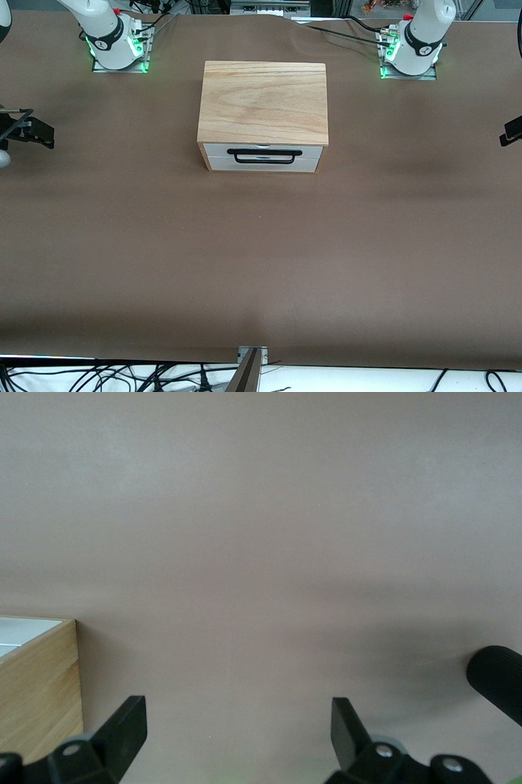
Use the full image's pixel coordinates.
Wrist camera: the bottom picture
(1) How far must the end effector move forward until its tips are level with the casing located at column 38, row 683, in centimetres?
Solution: Approximately 28 centimetres.
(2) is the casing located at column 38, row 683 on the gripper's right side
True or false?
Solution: false
